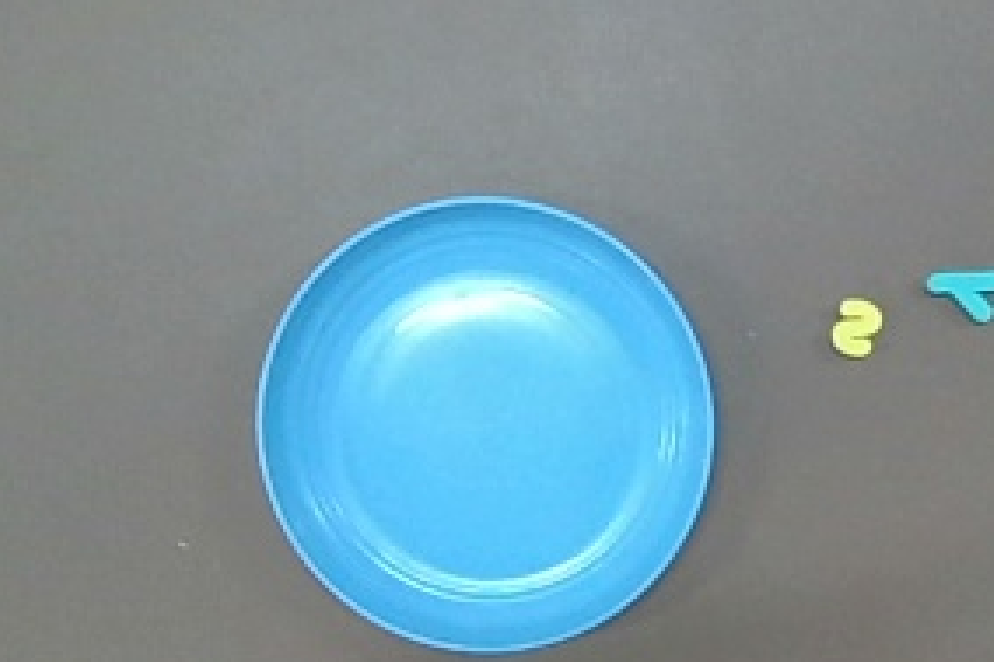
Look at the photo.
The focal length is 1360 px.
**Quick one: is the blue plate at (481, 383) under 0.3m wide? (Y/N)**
Y

